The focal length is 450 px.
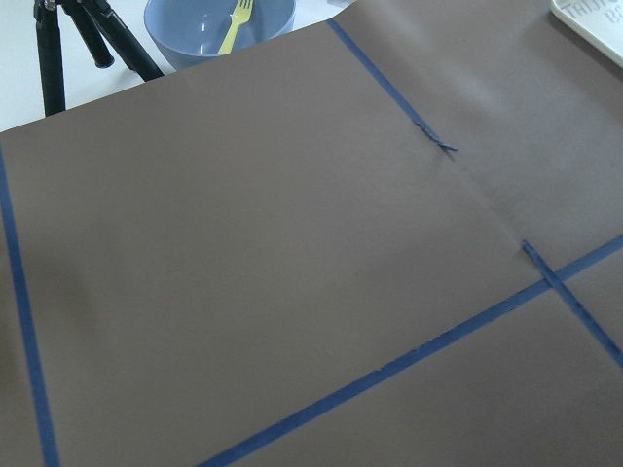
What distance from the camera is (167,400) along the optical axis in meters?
0.307

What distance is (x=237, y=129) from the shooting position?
0.444m

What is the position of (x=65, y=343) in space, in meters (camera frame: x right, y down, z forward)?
(-0.177, 0.078, 0.325)

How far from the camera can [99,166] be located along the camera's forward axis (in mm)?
413

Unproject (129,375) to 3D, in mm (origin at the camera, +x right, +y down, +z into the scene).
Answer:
(-127, 97, 315)

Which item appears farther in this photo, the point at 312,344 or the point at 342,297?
the point at 342,297

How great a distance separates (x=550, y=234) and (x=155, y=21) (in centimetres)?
49.7

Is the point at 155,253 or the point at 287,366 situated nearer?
the point at 287,366

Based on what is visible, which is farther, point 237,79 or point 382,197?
point 237,79

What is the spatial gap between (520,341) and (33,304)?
1.200ft

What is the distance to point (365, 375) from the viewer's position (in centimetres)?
32.0

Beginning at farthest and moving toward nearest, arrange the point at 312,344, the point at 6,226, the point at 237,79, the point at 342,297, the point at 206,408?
the point at 237,79 > the point at 6,226 > the point at 342,297 > the point at 312,344 > the point at 206,408

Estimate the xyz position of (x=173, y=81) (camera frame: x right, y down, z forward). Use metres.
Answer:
(-0.146, -0.164, 0.478)

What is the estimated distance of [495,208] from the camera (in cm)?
40.2

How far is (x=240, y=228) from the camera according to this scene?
383 millimetres

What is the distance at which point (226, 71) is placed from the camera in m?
0.489

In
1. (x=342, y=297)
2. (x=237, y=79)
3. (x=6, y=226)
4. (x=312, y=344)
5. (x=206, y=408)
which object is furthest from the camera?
(x=237, y=79)

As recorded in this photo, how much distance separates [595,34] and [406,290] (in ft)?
1.435

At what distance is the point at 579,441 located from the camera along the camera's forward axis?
0.987 ft

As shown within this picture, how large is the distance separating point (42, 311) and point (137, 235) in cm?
8.9

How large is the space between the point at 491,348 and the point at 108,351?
27.7cm

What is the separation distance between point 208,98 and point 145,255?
189mm

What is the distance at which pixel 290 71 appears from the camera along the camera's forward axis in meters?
0.493
